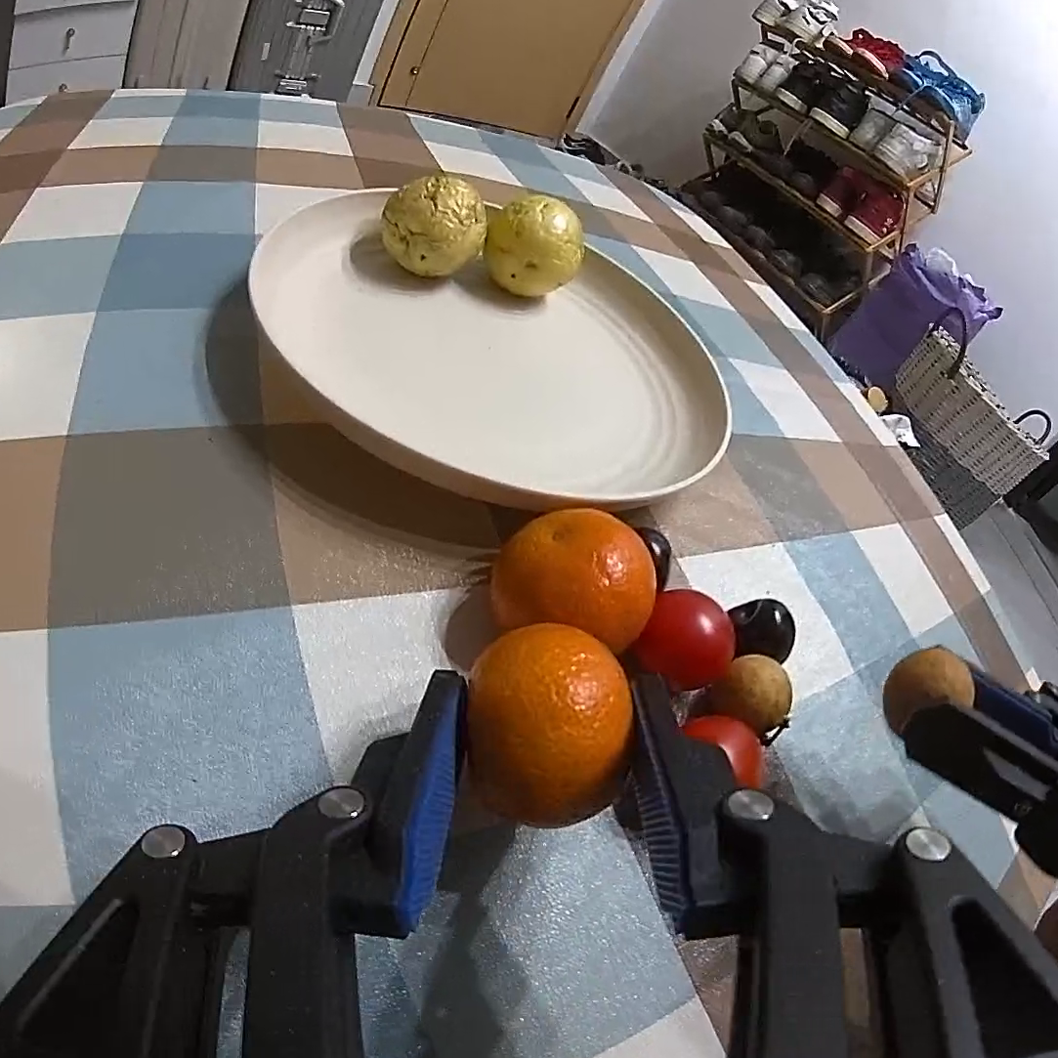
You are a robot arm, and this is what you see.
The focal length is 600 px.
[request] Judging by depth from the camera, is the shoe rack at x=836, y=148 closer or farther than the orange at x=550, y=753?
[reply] Farther
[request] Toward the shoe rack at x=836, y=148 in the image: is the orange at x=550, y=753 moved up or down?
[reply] Up
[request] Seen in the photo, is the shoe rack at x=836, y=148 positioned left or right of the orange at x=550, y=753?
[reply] Right
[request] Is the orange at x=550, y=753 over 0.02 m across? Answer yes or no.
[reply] Yes
